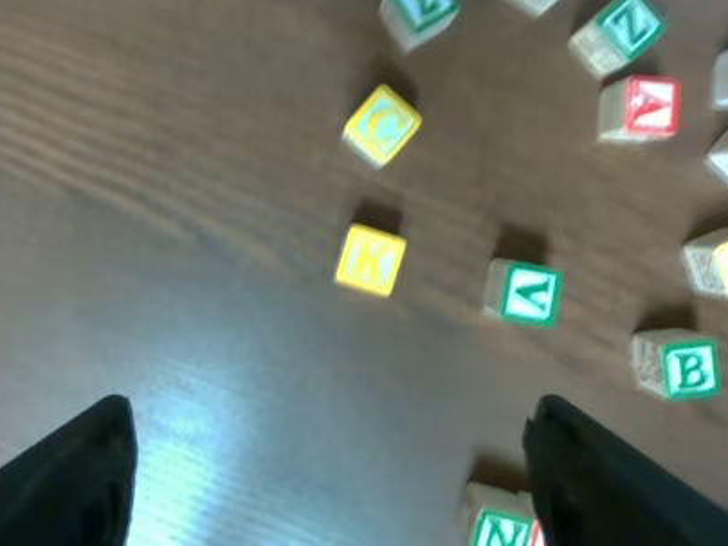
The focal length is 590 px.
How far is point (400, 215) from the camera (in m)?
0.337
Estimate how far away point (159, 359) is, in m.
0.333
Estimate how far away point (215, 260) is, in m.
0.334
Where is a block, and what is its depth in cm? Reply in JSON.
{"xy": [624, 29], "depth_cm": 31.1}
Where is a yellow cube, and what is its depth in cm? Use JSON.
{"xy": [372, 247], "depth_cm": 30.6}
